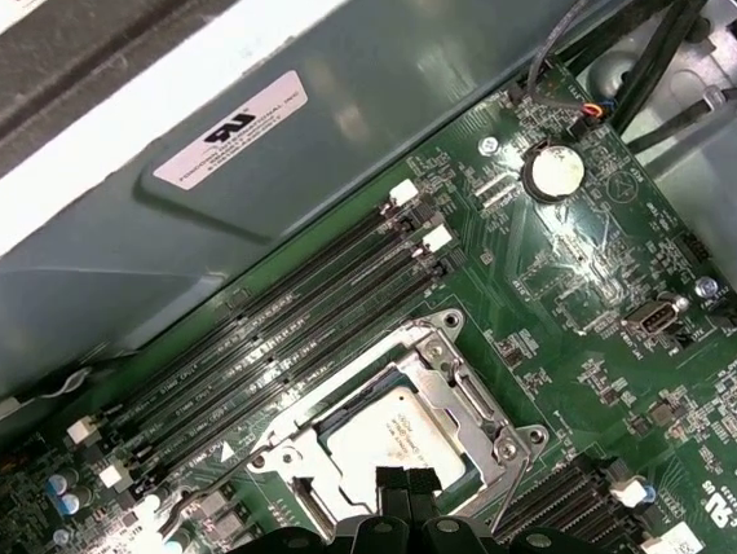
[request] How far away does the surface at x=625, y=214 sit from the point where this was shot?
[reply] Approximately 19.9cm.
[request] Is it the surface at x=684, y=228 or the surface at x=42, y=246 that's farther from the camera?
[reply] It would be the surface at x=684, y=228.
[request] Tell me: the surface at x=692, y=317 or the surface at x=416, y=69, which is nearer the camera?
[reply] The surface at x=416, y=69 sits closer.
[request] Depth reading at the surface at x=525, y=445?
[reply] Roughly 19.5cm from the viewpoint.
